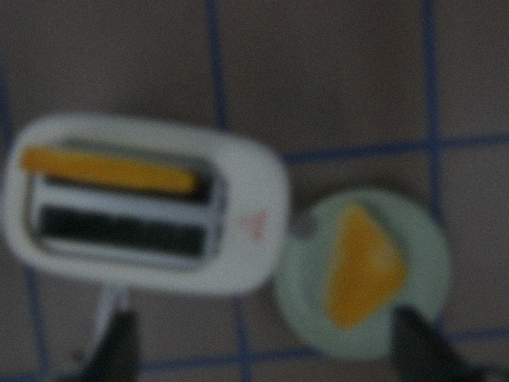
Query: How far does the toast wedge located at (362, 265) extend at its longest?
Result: 0.116 m
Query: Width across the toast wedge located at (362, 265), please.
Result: 0.083 m
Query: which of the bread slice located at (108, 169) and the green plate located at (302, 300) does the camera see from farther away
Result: the green plate
